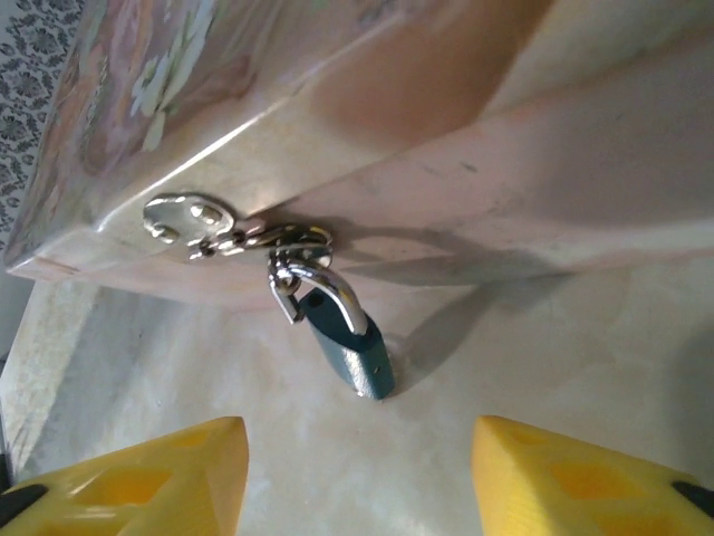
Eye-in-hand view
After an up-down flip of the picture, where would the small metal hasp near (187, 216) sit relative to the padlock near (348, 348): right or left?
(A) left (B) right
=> A
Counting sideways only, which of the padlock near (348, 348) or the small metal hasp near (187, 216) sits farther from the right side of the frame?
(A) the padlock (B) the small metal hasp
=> B
